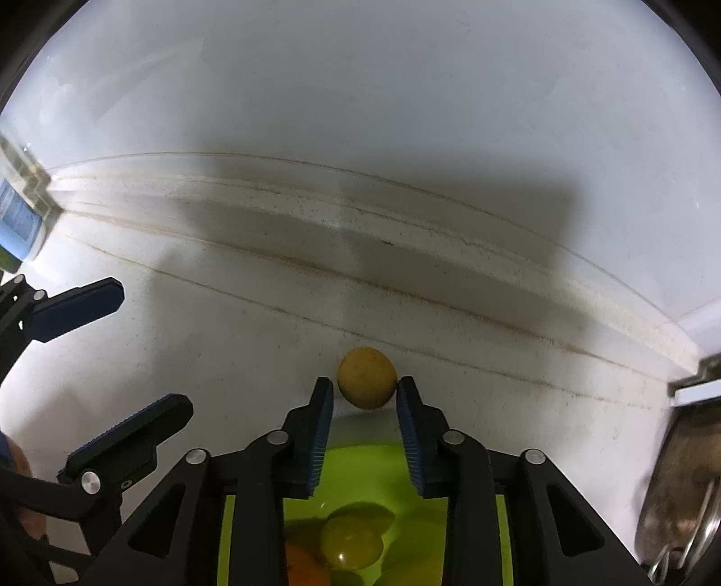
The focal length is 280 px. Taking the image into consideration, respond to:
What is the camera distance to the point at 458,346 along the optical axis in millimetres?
141

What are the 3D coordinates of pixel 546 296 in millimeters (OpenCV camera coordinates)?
(84, -6, 108)

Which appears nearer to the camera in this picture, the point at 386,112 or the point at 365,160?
the point at 386,112

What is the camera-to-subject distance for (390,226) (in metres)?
0.108

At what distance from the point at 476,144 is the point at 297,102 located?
5.8 cm

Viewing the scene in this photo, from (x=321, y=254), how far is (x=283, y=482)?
101 mm

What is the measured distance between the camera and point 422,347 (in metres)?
0.139

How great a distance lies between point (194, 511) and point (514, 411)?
0.152m

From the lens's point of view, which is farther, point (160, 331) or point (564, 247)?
point (160, 331)

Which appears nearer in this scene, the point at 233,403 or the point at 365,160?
the point at 365,160

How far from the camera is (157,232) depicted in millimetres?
148

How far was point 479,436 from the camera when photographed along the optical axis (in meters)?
0.127

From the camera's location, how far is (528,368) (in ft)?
0.458

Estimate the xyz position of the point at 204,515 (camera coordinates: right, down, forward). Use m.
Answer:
(-0.040, 0.051, 0.046)

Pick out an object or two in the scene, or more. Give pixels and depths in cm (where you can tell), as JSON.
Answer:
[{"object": "small round yellow-brown fruit", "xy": [367, 377], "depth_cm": 10.8}, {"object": "blue-labelled container", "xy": [17, 216]}, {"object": "glossy yellow fruit", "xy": [351, 541], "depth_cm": 8.6}, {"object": "white table", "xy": [252, 351], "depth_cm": 13.2}, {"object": "lime-green bowl", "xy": [360, 464], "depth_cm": 10.1}, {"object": "metal pot", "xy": [681, 486]}]

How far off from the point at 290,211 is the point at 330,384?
0.244 feet

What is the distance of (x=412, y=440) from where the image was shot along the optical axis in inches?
3.21

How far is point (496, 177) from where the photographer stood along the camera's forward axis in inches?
3.06
